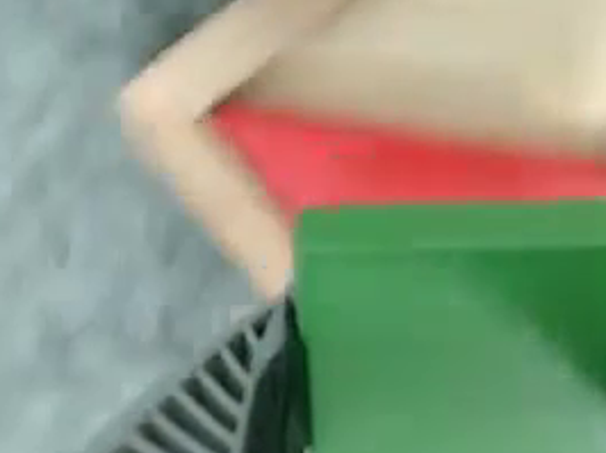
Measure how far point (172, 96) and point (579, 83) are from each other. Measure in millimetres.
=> 62
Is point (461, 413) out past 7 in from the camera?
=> No.
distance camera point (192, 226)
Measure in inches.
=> 6.8
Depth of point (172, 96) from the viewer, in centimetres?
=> 15.8
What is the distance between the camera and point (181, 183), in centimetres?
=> 16.2
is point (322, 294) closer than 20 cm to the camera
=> Yes.
